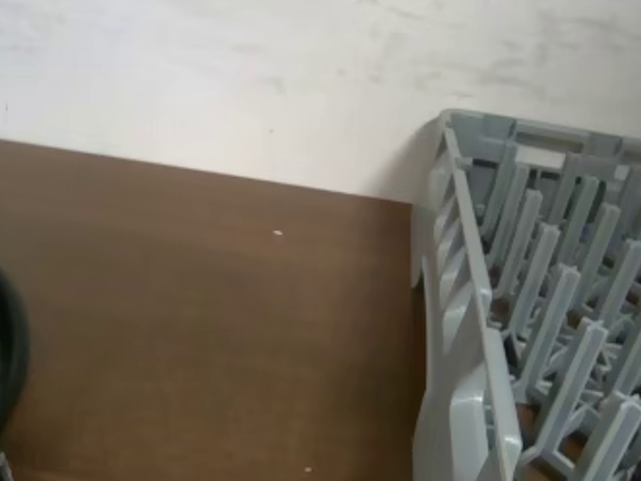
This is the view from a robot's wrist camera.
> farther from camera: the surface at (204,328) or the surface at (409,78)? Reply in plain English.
That's the surface at (409,78).
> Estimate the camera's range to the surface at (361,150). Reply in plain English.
Approximately 604 millimetres.
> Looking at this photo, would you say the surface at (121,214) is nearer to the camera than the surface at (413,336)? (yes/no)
no
